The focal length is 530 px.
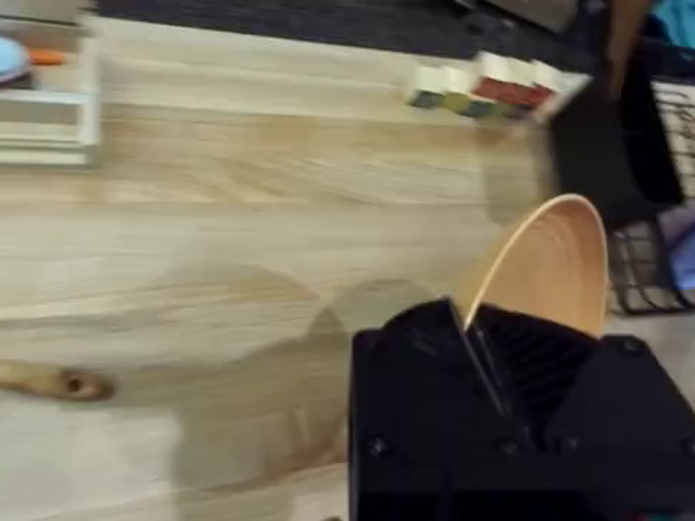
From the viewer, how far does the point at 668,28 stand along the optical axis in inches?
74.93

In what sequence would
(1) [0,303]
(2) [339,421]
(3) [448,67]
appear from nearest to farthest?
(1) [0,303]
(2) [339,421]
(3) [448,67]

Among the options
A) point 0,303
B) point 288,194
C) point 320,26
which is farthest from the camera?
point 320,26

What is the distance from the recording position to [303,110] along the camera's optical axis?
517 mm

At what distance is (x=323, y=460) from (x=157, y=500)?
0.420ft

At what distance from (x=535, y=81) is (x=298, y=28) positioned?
1266 millimetres

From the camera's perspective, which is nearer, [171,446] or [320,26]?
[171,446]

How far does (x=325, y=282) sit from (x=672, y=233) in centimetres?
35.9

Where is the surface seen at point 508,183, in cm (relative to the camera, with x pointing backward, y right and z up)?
(-57.8, 17.6, 8.4)

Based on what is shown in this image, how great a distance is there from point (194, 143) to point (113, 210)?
93mm

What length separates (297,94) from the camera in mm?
521

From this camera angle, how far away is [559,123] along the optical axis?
559 millimetres

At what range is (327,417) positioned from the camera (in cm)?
43.6

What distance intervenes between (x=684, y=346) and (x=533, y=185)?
0.813 feet

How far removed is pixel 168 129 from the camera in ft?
1.522

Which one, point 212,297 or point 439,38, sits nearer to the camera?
point 212,297

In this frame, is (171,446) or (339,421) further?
(339,421)

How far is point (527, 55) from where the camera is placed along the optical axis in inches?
76.96

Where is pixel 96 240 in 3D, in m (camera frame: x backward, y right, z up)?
(-0.416, -0.199, 0.016)

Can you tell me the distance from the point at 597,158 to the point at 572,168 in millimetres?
36

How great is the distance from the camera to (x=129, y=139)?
45.0 cm

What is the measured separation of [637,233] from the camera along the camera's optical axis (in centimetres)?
60.8

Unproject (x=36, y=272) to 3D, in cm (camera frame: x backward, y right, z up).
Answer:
(-39.4, -23.5, -0.9)
